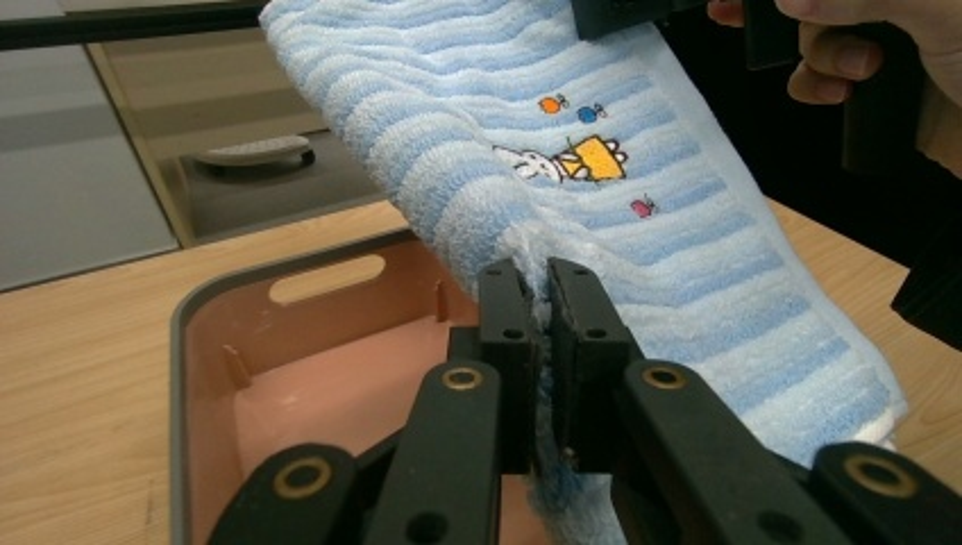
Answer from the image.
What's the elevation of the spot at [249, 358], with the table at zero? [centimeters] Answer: approx. 2.1 cm
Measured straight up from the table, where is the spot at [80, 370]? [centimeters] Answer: approx. 0.0 cm
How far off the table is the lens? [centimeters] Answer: approx. 28.9 cm
